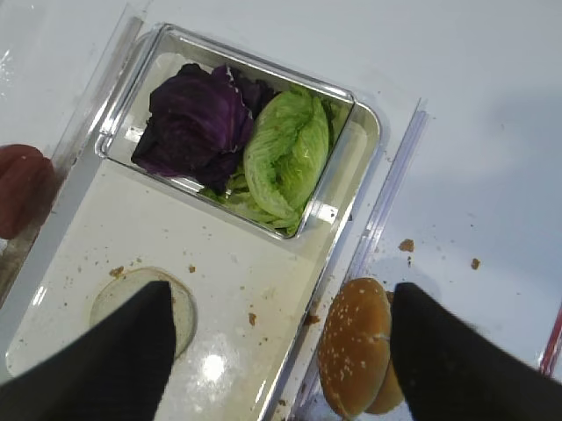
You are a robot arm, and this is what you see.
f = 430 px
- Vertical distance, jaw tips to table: 26.6 cm
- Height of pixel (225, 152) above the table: 3.5 cm
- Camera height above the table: 38.9 cm
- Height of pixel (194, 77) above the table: 4.6 cm
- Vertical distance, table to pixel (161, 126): 3.8 cm
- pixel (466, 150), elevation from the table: 0.0 cm
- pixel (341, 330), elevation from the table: 8.3 cm
